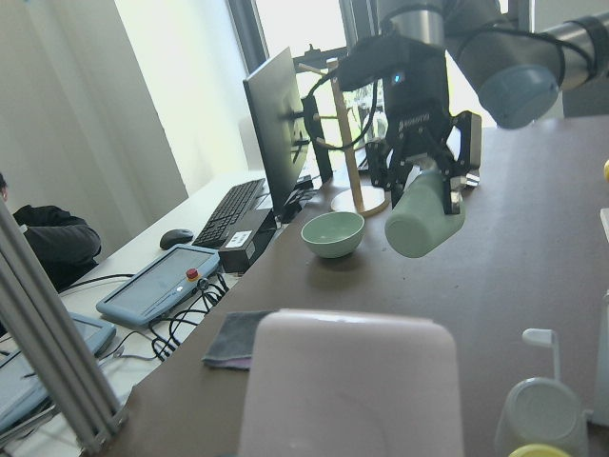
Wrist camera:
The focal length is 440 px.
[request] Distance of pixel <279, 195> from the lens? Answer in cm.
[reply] Around 101 centimetres.
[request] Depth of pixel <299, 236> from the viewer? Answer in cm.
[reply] Depth: 99 centimetres.
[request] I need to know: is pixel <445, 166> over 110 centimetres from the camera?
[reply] no
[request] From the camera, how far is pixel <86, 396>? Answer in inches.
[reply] 23 inches, roughly.
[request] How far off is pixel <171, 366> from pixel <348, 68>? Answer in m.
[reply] ~0.54 metres
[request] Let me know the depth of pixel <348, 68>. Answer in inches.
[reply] Approximately 19 inches.
